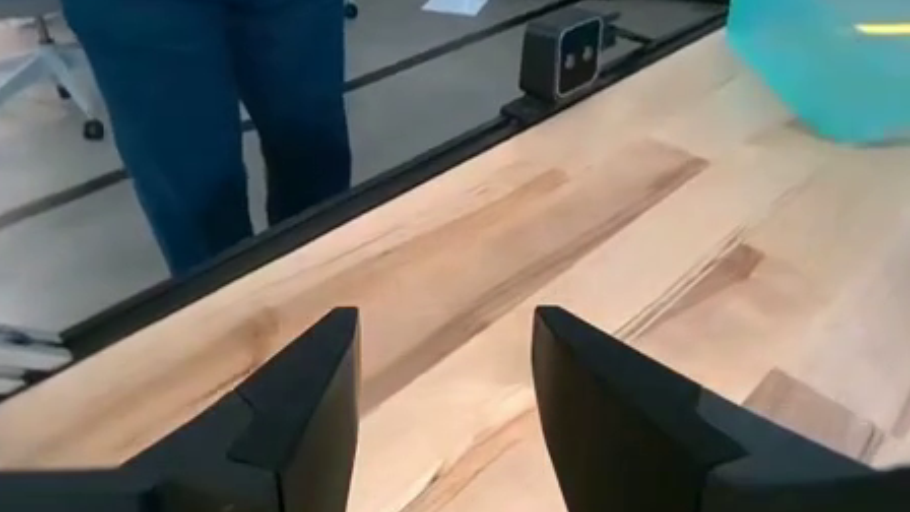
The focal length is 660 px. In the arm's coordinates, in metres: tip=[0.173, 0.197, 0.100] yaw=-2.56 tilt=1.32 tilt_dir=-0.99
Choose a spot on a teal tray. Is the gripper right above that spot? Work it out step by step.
Teal tray: at (900, 55)
Going straight down, the gripper lands: below the image
Gap right in the image ≈ 0.254 m
Gap up in the image ≈ 0.247 m
Image right, in the arm's axes = (cos(yaw), sin(yaw)) = (cos(-2.56), sin(-2.56)) = (-0.836, -0.549)
Image up, in the arm's axes = (-sin(yaw), cos(yaw)) = (0.549, -0.836)
Move = gap right × image right + gap up × image up = 0.254 × (-0.836, -0.549) + 0.247 × (0.549, -0.836) = (-0.077, -0.346) m
Target = tip + move = (0.173, 0.197) + (-0.077, -0.346) = (0.096, -0.149) m
Distance to move = √((-0.077)² + (-0.346)²) = 0.354 m
Lined up (within 0.02 m)? 0.354 ≥ 0.02, so no
